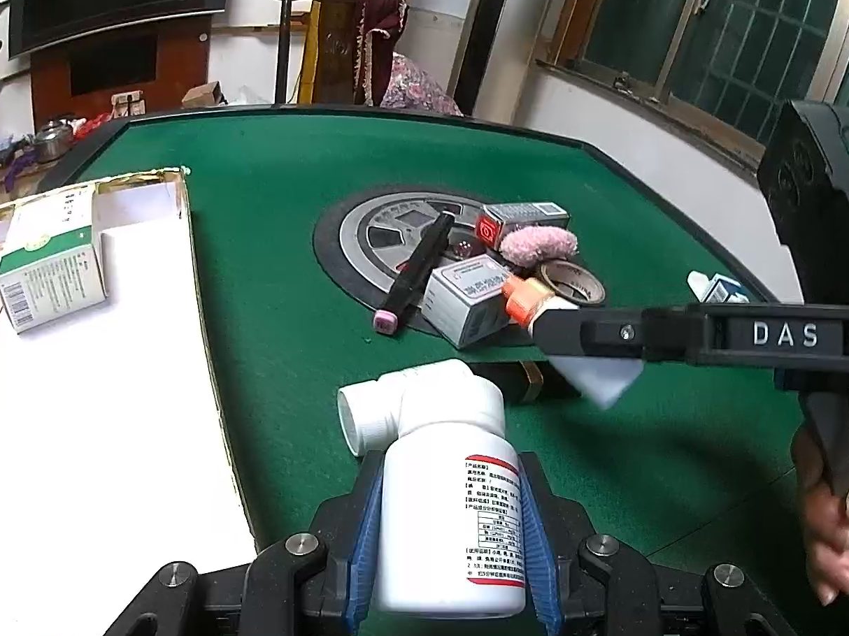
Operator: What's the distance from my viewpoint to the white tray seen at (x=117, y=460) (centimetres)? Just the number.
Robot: 14.9
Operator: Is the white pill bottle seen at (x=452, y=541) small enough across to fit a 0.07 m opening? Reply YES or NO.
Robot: YES.
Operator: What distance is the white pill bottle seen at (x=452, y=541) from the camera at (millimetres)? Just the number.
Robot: 87
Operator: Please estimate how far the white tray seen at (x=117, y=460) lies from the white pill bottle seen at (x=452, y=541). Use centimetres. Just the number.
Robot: 16.2
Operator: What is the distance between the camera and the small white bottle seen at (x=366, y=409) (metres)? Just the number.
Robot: 0.172
